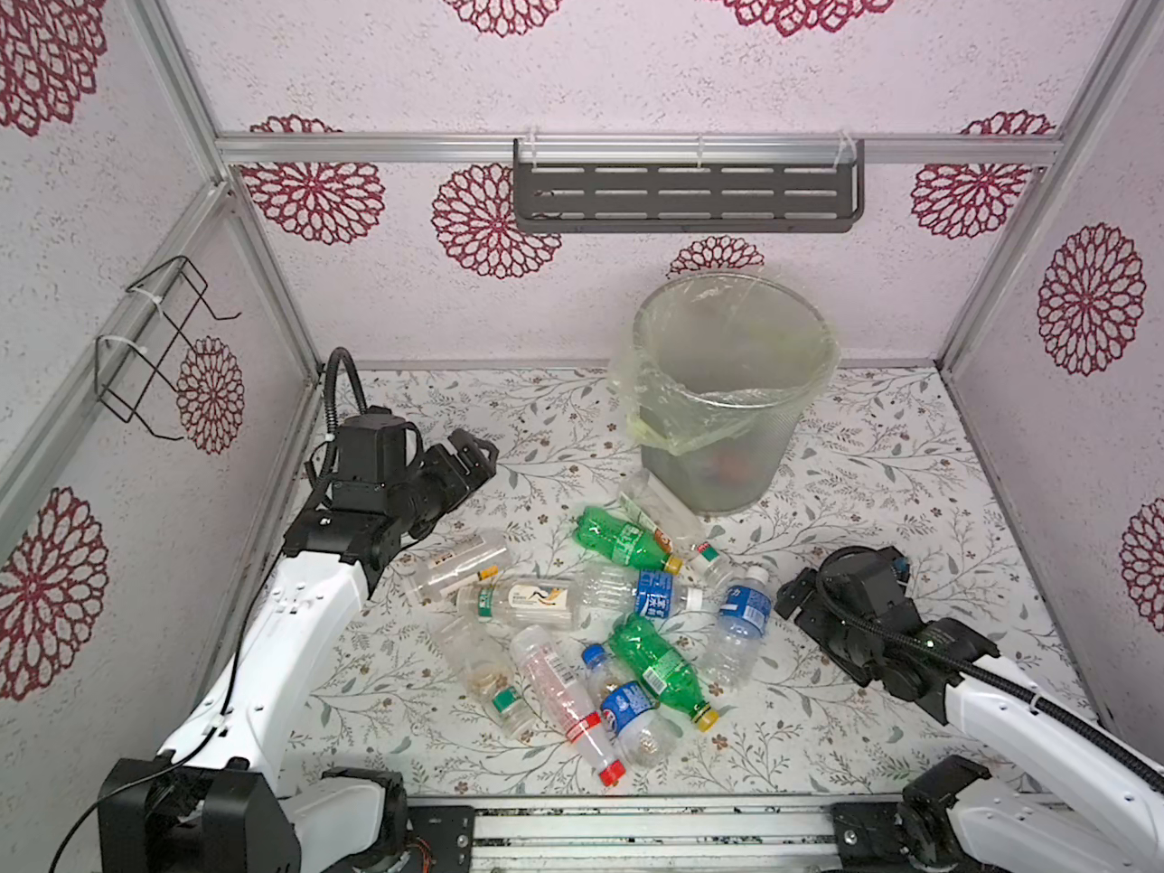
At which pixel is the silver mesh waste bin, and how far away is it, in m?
(725, 388), 0.812 m
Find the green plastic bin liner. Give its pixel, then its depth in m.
(683, 383), 0.820 m
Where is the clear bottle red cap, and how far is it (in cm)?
(554, 670), 82.7 cm
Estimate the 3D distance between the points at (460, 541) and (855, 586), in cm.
57.7
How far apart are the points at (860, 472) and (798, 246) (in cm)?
38.3
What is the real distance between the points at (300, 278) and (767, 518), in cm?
86.1
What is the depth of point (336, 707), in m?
0.849
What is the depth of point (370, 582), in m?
0.576
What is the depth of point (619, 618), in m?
0.928
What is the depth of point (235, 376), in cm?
103.5
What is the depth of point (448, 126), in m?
0.940
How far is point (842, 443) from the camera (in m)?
1.130
